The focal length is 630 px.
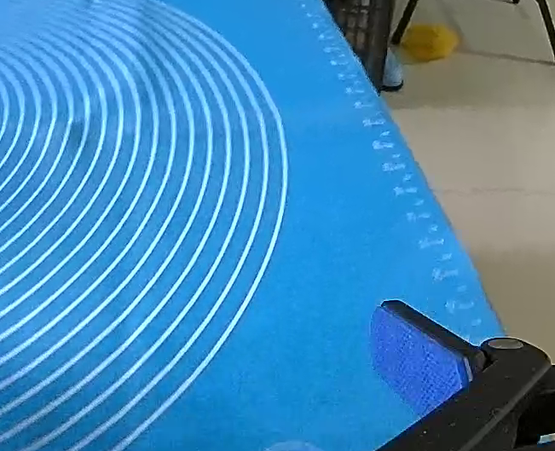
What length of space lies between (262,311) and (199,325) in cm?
2.5

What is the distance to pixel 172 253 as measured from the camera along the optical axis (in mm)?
271

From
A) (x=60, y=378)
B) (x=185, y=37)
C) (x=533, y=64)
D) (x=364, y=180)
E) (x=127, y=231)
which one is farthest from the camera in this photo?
(x=533, y=64)

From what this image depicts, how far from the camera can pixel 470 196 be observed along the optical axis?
108.4cm

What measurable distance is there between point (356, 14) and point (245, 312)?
101.8cm

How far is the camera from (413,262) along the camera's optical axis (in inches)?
10.98

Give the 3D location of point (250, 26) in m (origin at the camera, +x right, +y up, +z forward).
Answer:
(-0.018, 0.145, 0.451)

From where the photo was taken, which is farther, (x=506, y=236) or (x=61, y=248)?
(x=506, y=236)

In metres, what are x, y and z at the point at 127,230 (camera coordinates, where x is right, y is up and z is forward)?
(-0.067, -0.003, 0.280)

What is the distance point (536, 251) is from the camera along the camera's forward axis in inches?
39.31

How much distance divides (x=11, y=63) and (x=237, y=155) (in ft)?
0.591

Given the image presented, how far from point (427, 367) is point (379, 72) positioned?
1.172 metres

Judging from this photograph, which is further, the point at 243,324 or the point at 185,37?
the point at 185,37

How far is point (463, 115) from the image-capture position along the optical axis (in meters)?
1.277

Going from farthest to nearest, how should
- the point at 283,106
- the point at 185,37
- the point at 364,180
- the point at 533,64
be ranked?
the point at 533,64 → the point at 185,37 → the point at 283,106 → the point at 364,180

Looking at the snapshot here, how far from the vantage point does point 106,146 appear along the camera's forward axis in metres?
0.326

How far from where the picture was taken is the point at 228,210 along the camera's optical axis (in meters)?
0.295

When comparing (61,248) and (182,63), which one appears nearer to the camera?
(61,248)

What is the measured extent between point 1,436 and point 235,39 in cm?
32.0

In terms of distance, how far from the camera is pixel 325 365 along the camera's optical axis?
23.4 centimetres

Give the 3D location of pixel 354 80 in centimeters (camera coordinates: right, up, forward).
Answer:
(5.0, 9.1, 39.8)

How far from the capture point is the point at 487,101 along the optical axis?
1329mm

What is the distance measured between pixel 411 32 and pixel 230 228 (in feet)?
4.156
